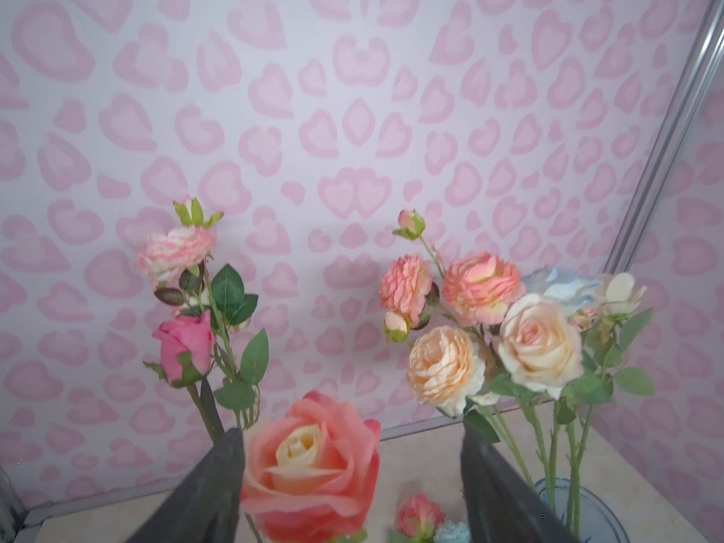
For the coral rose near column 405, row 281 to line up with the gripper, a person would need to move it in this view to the left.
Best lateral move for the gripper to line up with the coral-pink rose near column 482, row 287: right.
